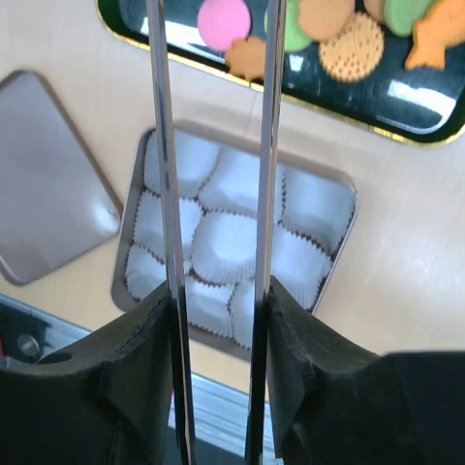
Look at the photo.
> Someone sharing the camera's viewpoint is told to glance toward the orange shaped cookie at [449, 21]. With 12 o'clock straight ahead, should they glance nearer 3 o'clock or 9 o'clock?
3 o'clock
> Poking the orange shaped cookie so it moves toward the image's vertical centre line: right or left side?
right
